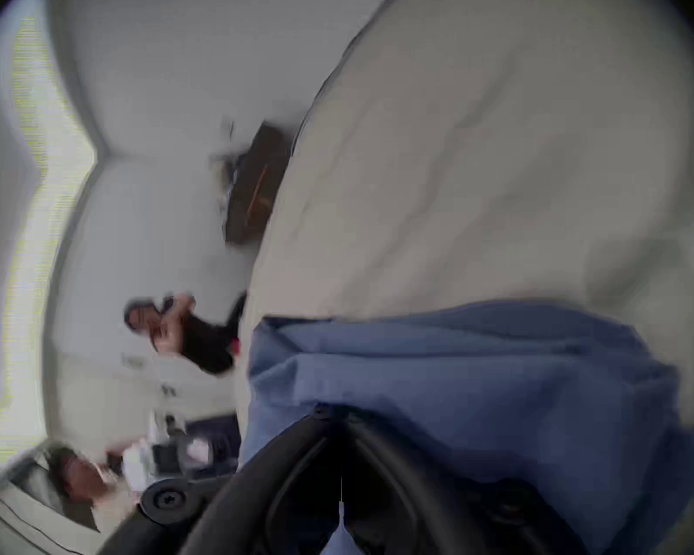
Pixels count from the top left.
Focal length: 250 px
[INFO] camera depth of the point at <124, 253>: 163 cm.
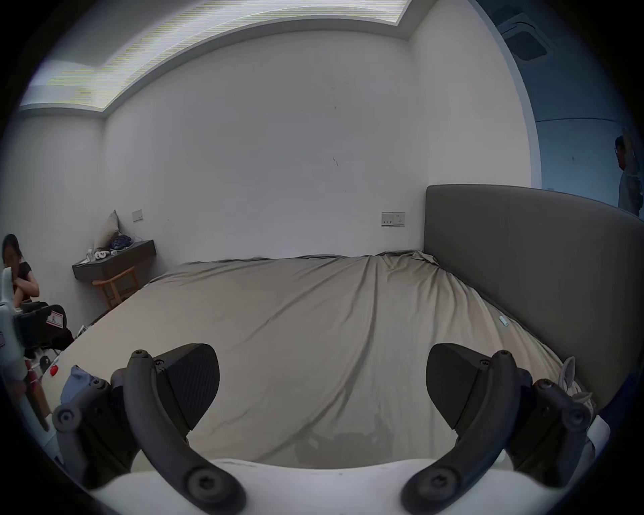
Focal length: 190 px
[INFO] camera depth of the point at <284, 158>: 113 cm.
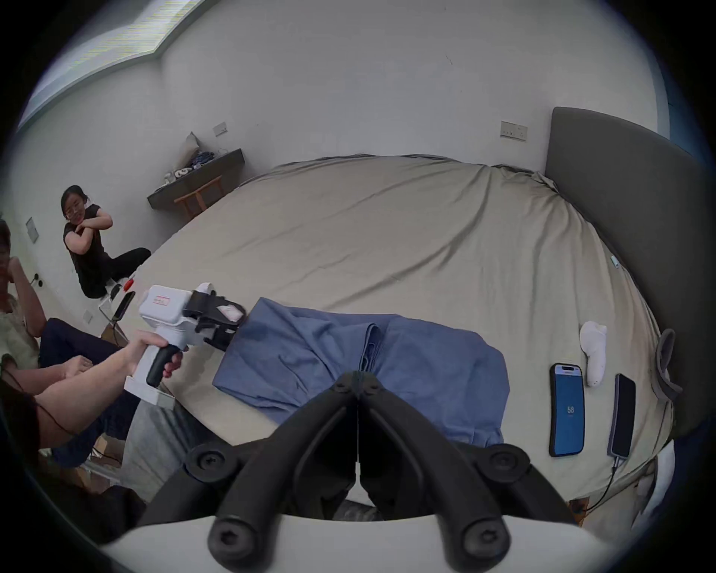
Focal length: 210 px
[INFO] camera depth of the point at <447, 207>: 60 cm.
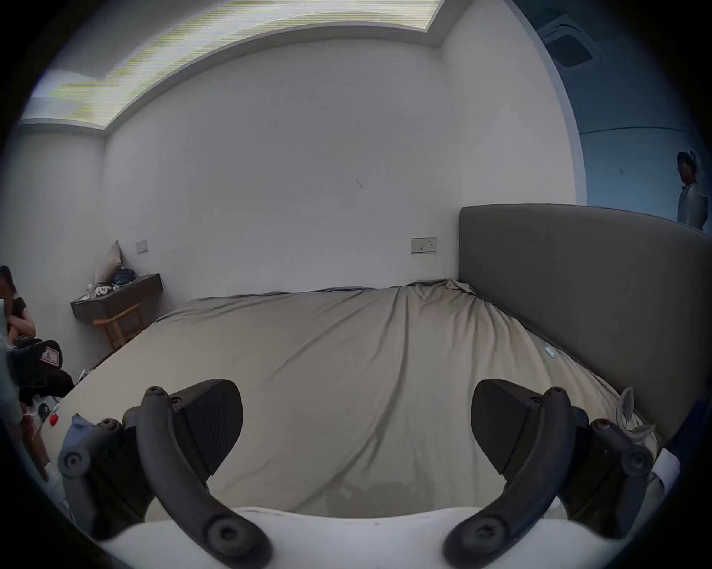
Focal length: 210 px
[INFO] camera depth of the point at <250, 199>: 114 cm.
